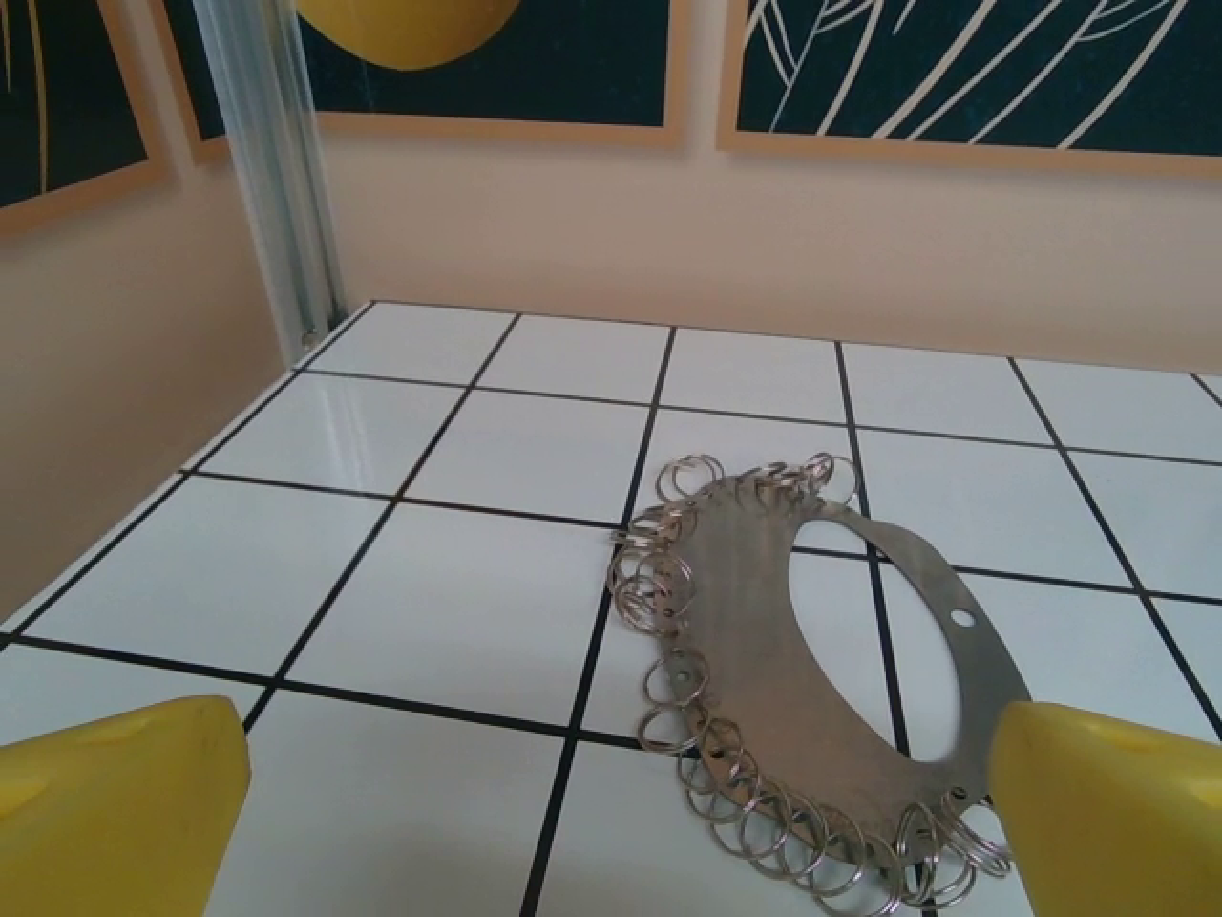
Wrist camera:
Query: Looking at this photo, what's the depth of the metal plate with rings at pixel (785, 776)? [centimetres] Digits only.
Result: 21.8
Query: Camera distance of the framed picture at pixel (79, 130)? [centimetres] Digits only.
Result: 34.0
